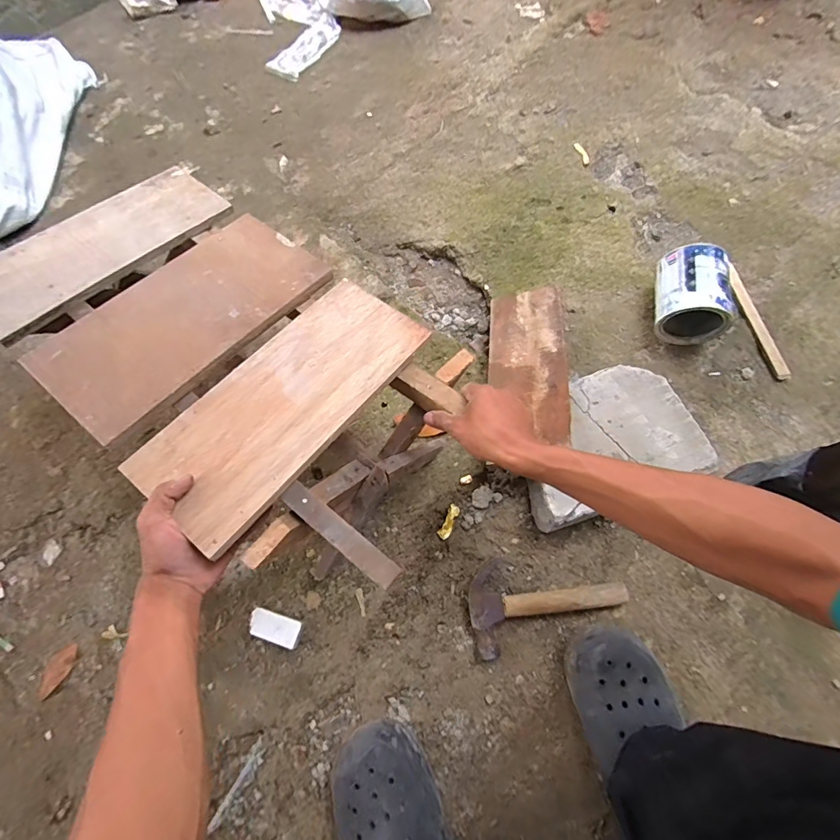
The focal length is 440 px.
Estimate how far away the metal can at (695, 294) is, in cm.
75.1
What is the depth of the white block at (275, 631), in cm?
60.2
